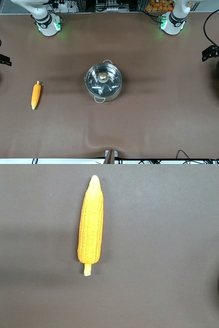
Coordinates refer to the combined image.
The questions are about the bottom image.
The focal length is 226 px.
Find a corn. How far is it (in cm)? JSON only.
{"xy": [90, 219], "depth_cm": 45.3}
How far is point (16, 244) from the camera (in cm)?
51.1
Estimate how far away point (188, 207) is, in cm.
47.7
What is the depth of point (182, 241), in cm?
49.7
